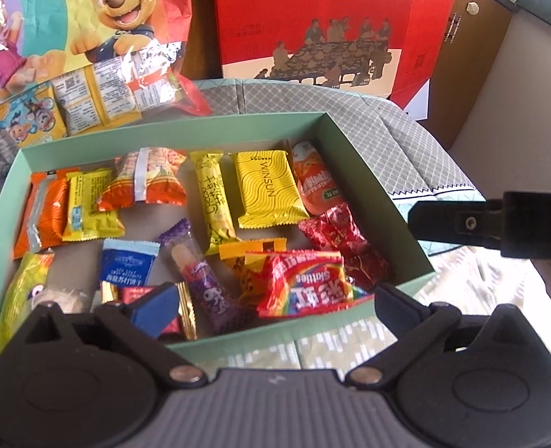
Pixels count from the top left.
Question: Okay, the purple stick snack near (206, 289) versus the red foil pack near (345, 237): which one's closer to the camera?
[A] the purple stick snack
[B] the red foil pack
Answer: A

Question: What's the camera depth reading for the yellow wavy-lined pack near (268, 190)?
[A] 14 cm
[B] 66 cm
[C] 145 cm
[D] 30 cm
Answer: D

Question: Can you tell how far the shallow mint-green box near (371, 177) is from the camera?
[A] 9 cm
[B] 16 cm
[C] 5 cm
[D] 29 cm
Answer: D

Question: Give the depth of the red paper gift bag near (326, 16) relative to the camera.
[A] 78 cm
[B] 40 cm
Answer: B

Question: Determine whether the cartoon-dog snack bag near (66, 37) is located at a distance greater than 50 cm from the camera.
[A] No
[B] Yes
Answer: A

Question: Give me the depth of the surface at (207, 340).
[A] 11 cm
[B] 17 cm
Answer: B

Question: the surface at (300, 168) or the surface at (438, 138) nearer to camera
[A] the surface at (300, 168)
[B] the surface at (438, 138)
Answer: A

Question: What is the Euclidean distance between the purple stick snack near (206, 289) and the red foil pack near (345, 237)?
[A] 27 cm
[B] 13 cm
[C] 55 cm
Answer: B

